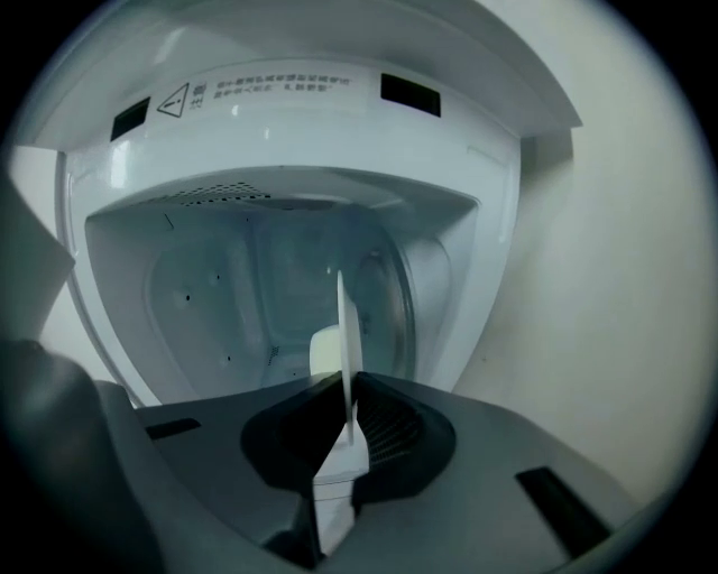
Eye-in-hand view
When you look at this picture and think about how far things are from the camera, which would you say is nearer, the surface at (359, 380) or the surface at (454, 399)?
It's the surface at (454, 399).

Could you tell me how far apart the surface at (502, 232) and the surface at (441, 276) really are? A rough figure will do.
Straight line: 39 mm.

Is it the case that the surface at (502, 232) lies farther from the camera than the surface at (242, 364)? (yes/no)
no

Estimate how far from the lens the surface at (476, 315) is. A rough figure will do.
Approximately 83 mm.

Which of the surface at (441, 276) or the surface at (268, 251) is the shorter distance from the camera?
The surface at (441, 276), by the look of it.

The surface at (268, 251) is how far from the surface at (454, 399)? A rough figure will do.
Looks like 297 mm.

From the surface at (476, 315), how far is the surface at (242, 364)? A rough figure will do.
Approximately 305 mm.

